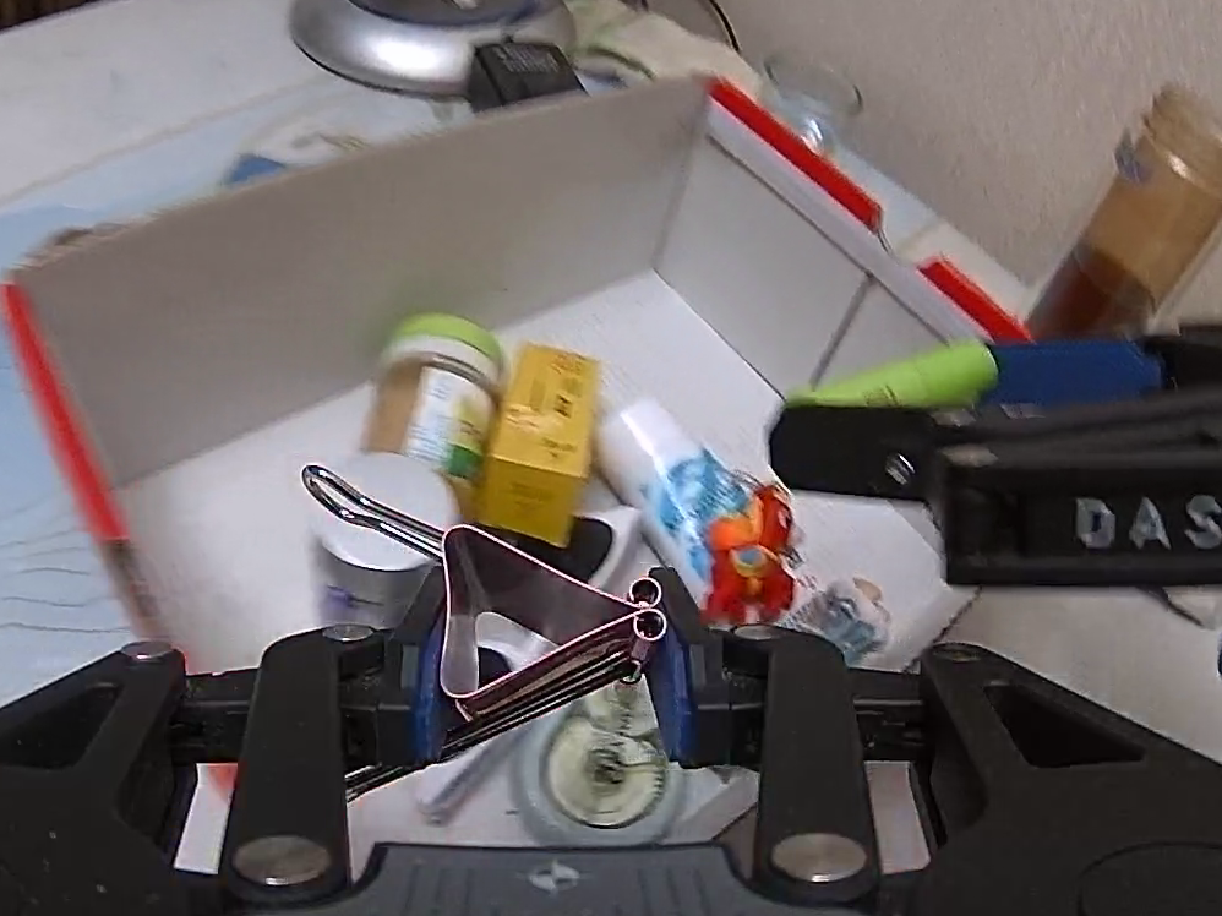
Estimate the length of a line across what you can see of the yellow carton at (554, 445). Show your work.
Physical size ≈ 3.3 cm
Edge pixels: (495, 428), (592, 457)
Size in pixels = √((592 − 495)² + (457 − 428)²) = 101 px
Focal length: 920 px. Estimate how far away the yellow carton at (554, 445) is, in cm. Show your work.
Distance = focal length × physical size ÷ size in pixels = 920 × 3.3 ÷ 101 = 30.1 cm
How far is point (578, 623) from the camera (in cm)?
14.0
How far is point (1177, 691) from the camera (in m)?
0.324
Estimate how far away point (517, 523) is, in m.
0.301
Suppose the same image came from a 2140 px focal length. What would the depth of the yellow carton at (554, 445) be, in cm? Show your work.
Distance = focal length × physical size ÷ size in pixels = 2140 × 3.3 ÷ 101 = 69.9 cm
